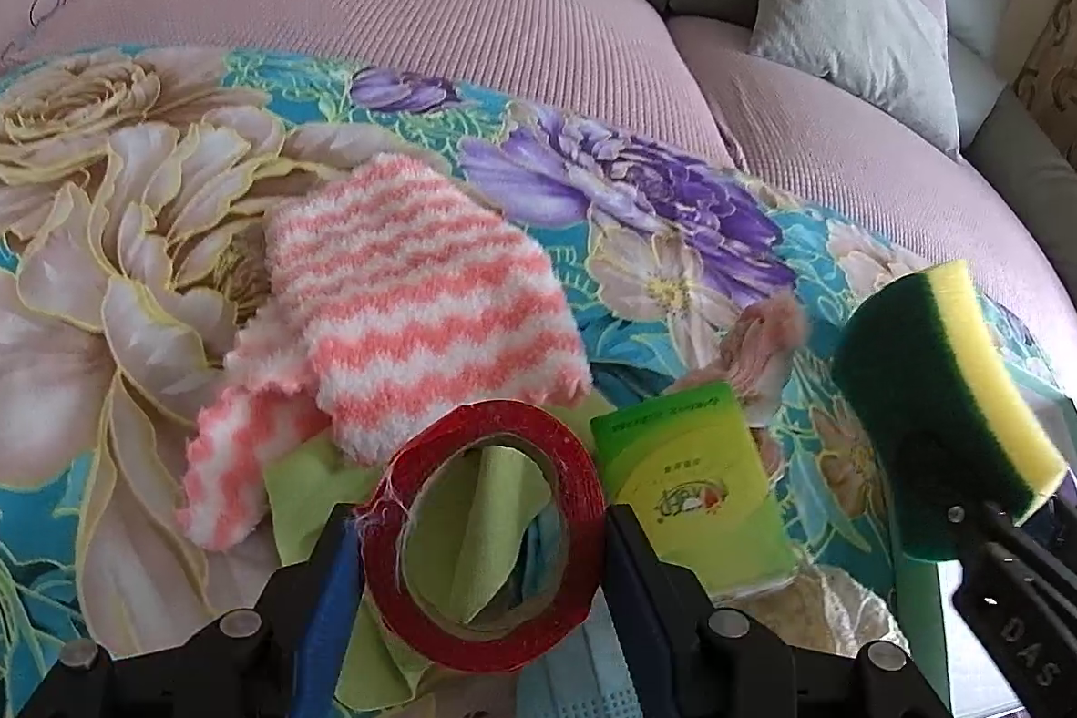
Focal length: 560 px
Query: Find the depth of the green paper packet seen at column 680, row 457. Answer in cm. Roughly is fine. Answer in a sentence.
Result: The z-distance from the camera to the green paper packet seen at column 680, row 457 is 15 cm.
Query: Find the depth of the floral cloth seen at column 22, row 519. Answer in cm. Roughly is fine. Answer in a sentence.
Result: The z-distance from the camera to the floral cloth seen at column 22, row 519 is 14 cm.
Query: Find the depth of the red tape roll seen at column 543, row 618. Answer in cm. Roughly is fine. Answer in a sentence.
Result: The z-distance from the camera to the red tape roll seen at column 543, row 618 is 10 cm.
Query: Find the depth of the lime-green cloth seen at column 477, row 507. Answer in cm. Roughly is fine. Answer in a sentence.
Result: The z-distance from the camera to the lime-green cloth seen at column 477, row 507 is 15 cm.
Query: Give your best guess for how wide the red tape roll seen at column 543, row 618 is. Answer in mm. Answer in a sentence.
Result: The breadth of the red tape roll seen at column 543, row 618 is about 54 mm.
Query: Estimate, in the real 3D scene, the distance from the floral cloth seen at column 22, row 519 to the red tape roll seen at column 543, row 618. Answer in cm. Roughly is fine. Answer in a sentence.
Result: The floral cloth seen at column 22, row 519 and the red tape roll seen at column 543, row 618 sit about 17 cm from each other.
